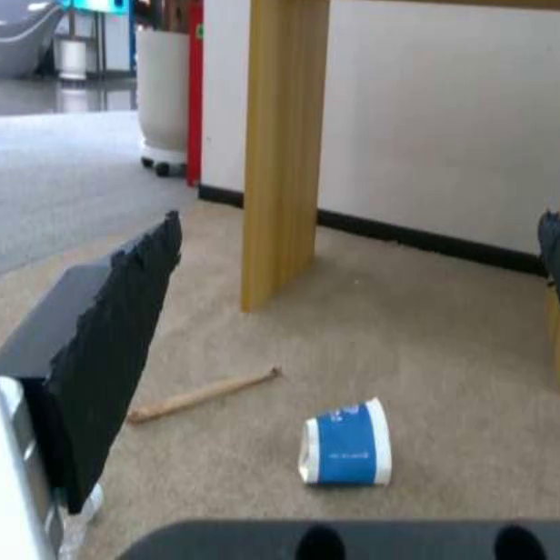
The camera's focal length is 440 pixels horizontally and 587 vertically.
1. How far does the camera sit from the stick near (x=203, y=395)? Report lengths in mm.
713 millimeters.
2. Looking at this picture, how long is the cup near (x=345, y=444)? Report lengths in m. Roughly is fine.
0.12 meters.
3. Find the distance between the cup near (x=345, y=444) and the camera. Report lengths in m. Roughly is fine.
0.59 meters.
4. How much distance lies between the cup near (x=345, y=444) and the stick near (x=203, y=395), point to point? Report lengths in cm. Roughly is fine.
26 centimeters.
